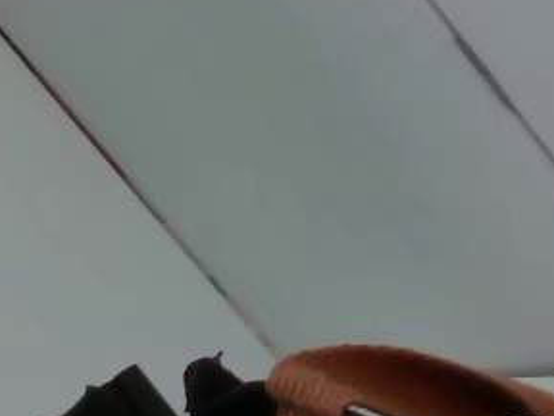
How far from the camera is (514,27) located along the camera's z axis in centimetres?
54.5

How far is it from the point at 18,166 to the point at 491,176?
16.18 inches

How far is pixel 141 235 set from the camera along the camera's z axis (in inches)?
36.59

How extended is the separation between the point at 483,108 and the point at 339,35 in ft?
0.30

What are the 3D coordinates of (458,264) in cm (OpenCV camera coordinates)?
(10.7, 3.4, 69.8)

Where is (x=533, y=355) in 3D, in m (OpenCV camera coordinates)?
(0.153, 0.088, 0.710)

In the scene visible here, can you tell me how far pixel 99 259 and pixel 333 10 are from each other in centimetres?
36.7

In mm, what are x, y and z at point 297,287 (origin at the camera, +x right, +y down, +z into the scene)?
(15, 59, 854)

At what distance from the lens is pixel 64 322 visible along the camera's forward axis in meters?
0.89

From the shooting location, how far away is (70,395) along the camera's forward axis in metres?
0.88

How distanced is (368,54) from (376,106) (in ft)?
0.12

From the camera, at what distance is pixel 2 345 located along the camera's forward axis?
866 mm

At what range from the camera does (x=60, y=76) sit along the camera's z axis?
0.89 meters

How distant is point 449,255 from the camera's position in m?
0.70

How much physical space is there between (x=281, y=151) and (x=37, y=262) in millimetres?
248

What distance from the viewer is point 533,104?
569mm

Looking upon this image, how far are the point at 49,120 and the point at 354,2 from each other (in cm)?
37.5

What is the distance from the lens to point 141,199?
3.062 ft
